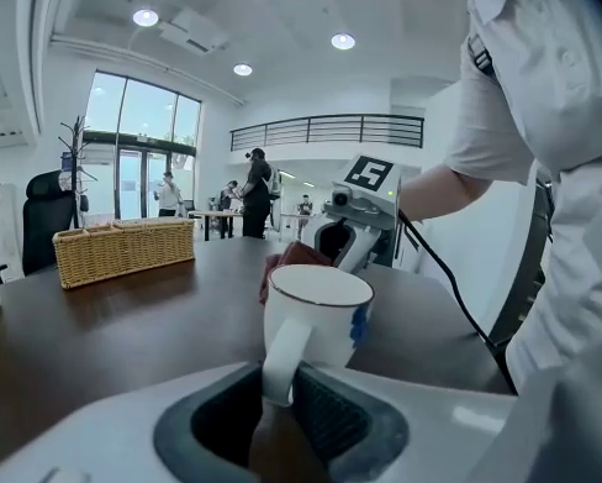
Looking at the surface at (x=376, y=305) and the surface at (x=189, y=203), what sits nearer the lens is the surface at (x=376, y=305).
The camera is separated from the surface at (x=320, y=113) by 4.7 meters.
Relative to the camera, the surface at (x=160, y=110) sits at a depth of 3.8 meters.
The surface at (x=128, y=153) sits 3.4 meters from the camera.
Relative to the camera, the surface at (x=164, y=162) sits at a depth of 4.3 meters.
